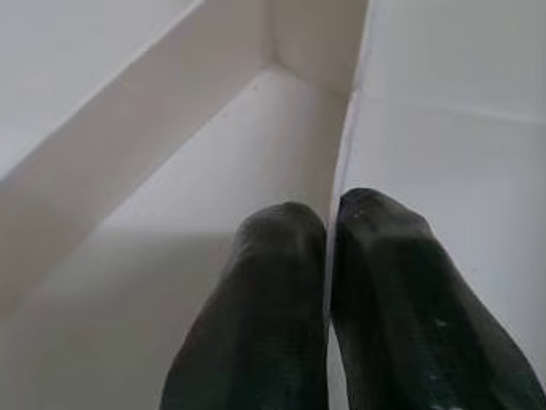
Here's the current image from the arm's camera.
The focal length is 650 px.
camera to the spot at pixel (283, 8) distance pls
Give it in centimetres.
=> Roughly 15.2 cm.
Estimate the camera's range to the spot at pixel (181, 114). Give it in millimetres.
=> Roughly 152 mm.
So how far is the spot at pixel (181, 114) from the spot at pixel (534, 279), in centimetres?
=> Roughly 8.7 cm.
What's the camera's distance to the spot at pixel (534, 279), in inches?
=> Roughly 5.4 in.
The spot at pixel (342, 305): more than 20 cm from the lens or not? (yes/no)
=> No.
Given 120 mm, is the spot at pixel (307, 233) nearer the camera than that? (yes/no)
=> Yes.
